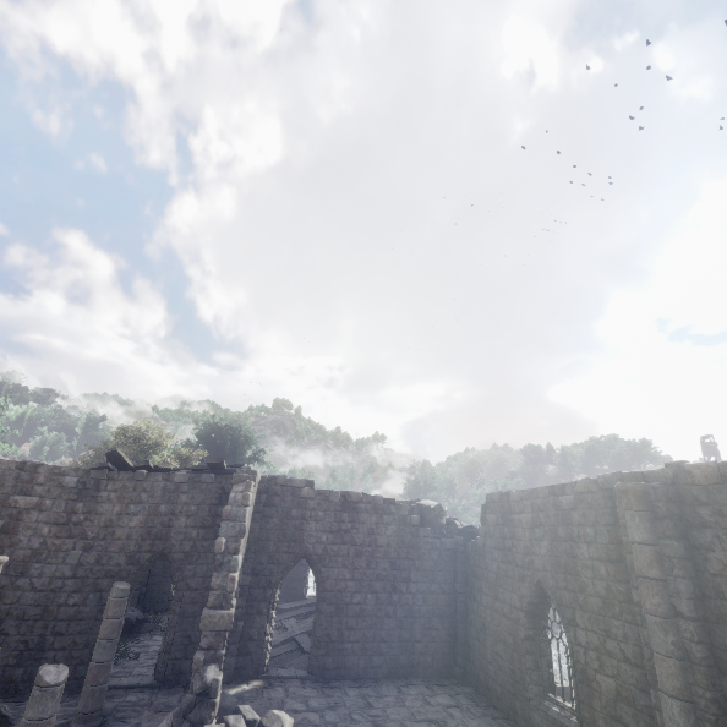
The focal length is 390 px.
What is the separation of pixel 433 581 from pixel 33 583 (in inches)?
576

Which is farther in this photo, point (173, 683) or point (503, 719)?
point (173, 683)

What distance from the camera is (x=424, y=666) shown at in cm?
1536

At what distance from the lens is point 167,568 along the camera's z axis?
73.6ft

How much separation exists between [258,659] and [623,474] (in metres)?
13.6

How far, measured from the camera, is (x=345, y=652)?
14915 millimetres

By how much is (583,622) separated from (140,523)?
14.9 metres

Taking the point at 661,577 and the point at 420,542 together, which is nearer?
the point at 661,577

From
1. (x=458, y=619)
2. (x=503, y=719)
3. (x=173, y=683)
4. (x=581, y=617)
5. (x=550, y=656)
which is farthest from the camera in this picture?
(x=458, y=619)

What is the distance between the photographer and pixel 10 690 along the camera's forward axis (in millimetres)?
12384

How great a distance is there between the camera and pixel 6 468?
1436cm

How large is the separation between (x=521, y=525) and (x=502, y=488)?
61.2 metres

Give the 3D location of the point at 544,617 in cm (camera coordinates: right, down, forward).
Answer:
(562, 795, 1228)

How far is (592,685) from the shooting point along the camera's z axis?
32.3ft

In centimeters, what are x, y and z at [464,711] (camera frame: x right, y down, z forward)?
(327, 1133, 1281)

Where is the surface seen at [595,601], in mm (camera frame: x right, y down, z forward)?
(5944, 6134, 10097)

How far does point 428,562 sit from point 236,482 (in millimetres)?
9080

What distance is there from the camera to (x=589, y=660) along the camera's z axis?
395 inches

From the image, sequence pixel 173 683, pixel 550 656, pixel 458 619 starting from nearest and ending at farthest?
1. pixel 550 656
2. pixel 173 683
3. pixel 458 619

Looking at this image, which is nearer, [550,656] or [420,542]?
[550,656]

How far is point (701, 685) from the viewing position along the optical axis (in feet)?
23.8

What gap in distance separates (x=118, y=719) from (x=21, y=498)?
803 cm

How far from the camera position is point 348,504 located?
1681cm
